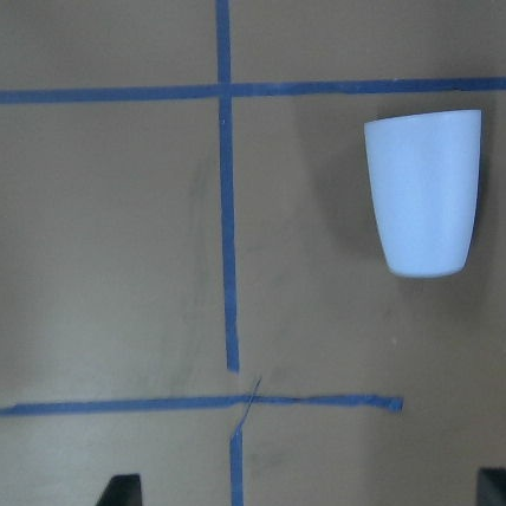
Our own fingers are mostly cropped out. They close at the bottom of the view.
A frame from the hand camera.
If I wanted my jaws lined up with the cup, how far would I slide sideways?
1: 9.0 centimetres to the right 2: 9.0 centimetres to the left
1
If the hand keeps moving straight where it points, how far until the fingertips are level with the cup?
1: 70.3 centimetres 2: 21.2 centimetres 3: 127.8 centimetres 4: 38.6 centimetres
2
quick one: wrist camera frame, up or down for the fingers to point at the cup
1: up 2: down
1
